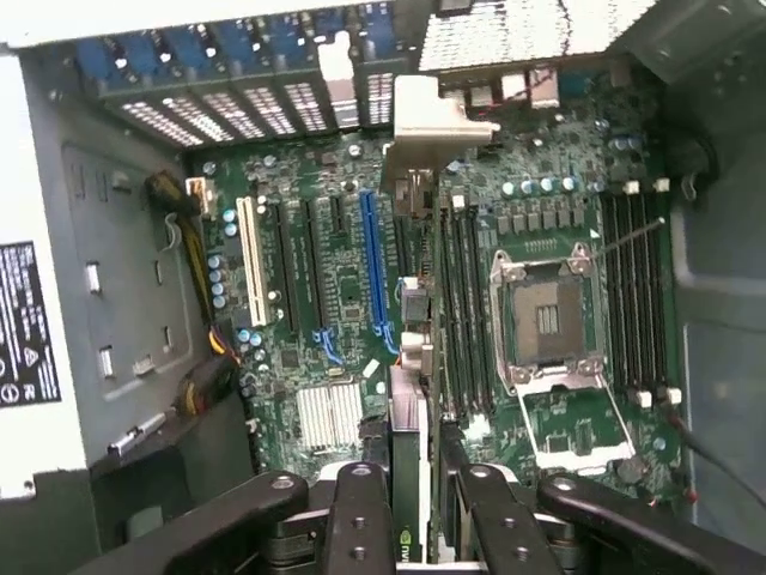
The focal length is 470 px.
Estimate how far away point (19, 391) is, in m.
0.18
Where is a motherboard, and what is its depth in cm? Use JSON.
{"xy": [315, 264], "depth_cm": 32.3}
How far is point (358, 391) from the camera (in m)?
0.33
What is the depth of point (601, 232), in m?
0.33
